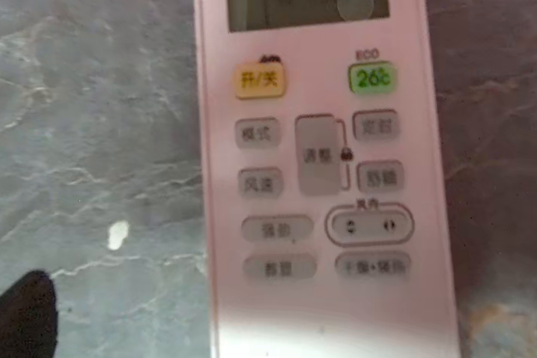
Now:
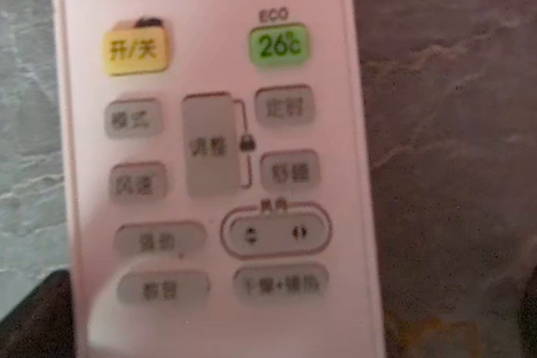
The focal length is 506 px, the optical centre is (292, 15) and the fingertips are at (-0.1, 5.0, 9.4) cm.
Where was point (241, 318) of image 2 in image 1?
[341, 294]
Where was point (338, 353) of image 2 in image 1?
[419, 324]
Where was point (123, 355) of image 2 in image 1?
[246, 323]
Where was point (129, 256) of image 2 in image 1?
[253, 241]
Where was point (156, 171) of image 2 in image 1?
[275, 175]
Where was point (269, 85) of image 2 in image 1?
[363, 109]
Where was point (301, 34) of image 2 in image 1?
[389, 69]
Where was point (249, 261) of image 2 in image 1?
[349, 248]
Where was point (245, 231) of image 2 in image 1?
[345, 223]
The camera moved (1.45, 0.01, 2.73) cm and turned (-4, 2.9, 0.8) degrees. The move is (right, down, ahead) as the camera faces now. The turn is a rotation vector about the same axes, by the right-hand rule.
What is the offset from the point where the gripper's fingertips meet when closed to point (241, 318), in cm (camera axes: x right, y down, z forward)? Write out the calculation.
Same point in image 1: (341, 294)
Lens distortion: small
With the camera's turn undone = (341, 294) rotated by (4, -2.9, -0.8) degrees = (317, 248)
Parallax in x = 317 - 241 = 76 px
Pixels from centre = 317 - 292 = 25 px
Depth = (focal length * move right - pixels from centre * move ahead) / parallax = (506 * 1.45 - 25 * 2.73) / 76 = (733.7 - 68.25) / 76 = 665.45 / 76 = 8.8 cm
Right of the camera ≈ -0.9 cm
Down from the camera ≈ 4.9 cm
From the fingertips = (right, down, depth) - fingertips = (-0.9, 4.9, 8.8) - (-0.1, 5.0, 9.4) = (-0.8, -0.1, -0.6) cm
Would the fingertips close on that exact spot? yes
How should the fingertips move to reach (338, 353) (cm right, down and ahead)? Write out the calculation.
Same point in image 1: (419, 324)
Lens distortion: small
With the camera's turn undone = (419, 324) rotated by (4, -2.9, -0.8) degrees = (392, 273)
Parallax in y = 273 - 353 = -80 px
Pixels from centre = 273 - 15 = 258 px
Depth = (focal length * move down - pixels from centre * move ahead) / parallax = (506 * 0.01 - 258 * 2.73) / (-80) = (5.06 - 704.34) / (-80) = -699.28 / (-80) = 8.7 cm
Right of the camera ≈ 0.8 cm
Down from the camera ≈ 5.5 cm
From the fingertips = (right, down, depth) - fingertips = (0.8, 5.5, 8.7) - (-0.1, 5.0, 9.4) = (0.9, 0.5, -0.7) cm
Would the fingertips close on that exact spot? yes
